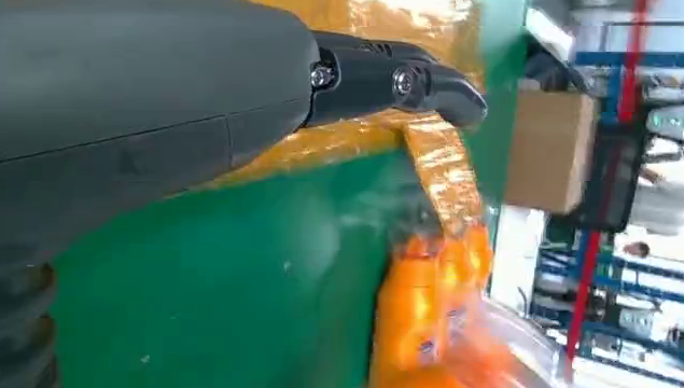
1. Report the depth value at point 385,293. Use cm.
50.2 centimeters.
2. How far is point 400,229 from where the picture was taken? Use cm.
51.8 centimeters.
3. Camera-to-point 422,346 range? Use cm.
49.1 centimeters.
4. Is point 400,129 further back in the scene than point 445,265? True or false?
False.
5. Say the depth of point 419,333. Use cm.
49.1 centimeters.
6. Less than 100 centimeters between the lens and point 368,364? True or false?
True.
